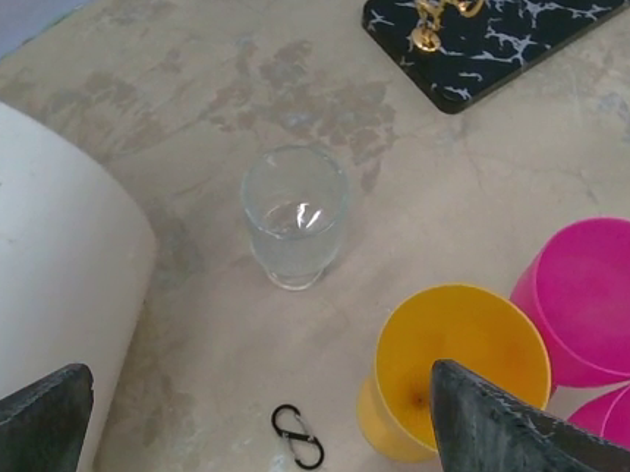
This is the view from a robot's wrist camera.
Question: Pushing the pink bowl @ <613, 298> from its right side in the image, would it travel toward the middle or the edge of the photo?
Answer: the middle

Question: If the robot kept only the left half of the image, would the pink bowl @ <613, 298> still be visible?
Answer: no

